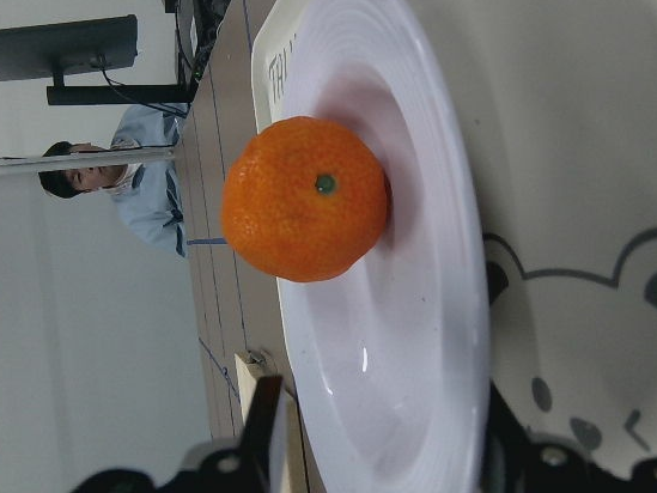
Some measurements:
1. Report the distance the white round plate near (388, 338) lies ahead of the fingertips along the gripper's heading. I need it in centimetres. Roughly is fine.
That'd be 9cm.
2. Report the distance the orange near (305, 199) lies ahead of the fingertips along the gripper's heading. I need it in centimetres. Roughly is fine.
That'd be 6cm.
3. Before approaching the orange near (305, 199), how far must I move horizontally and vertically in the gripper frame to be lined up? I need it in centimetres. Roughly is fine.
The alignment correction needed for the orange near (305, 199) in the gripper frame is 2cm to the left and 6cm up.
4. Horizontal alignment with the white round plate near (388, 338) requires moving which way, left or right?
Right, judging by the image.
